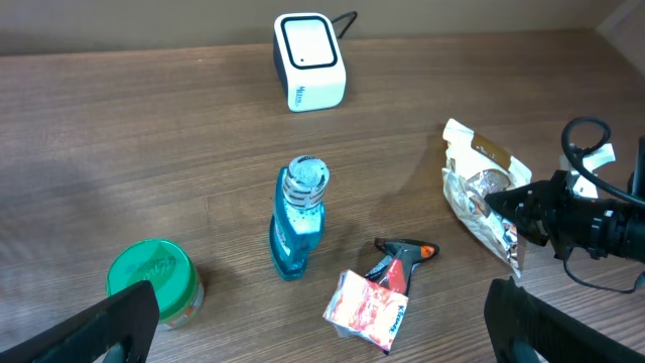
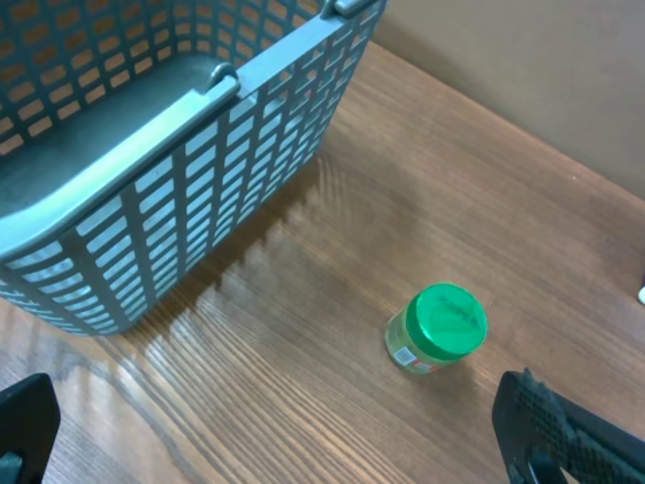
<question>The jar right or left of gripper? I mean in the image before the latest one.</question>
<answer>left</answer>
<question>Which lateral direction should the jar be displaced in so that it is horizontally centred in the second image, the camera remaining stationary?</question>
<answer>left</answer>
